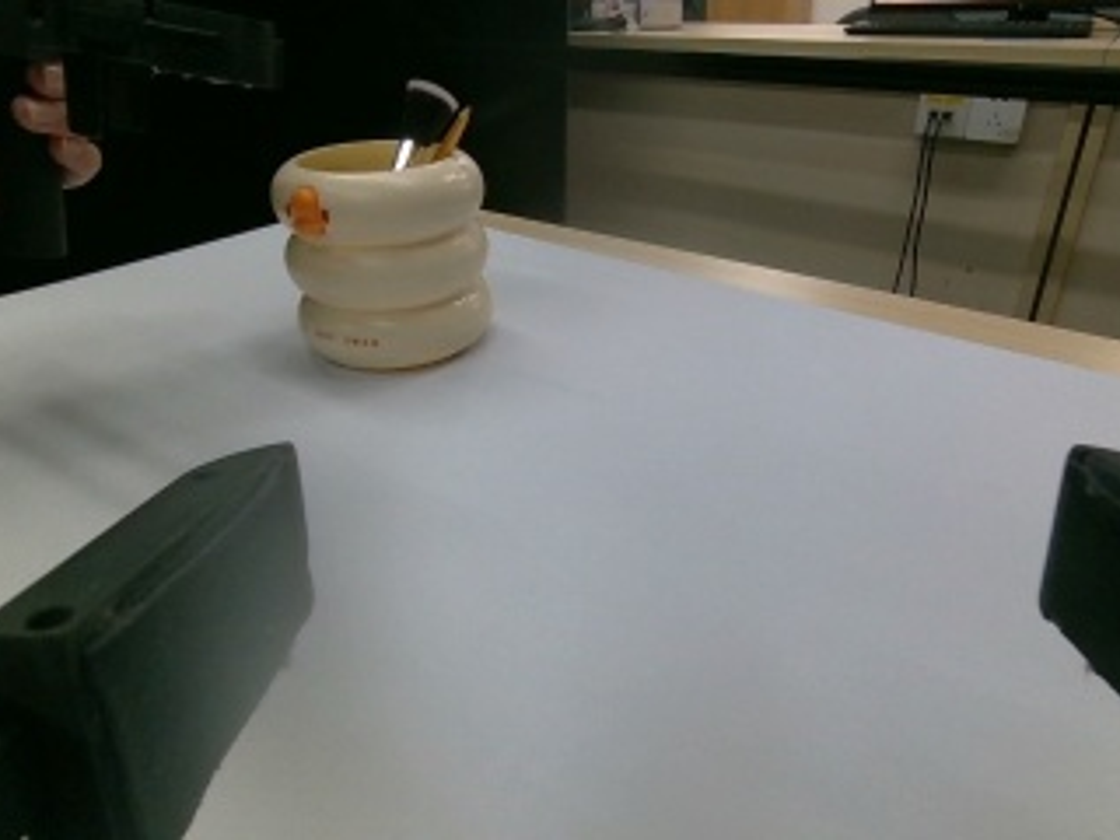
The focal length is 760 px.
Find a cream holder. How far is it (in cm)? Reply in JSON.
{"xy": [386, 246], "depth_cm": 35.3}
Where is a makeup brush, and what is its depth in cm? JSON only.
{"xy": [432, 106], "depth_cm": 38.7}
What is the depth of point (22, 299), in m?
0.495
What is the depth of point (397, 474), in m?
0.307
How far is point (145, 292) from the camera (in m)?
0.497
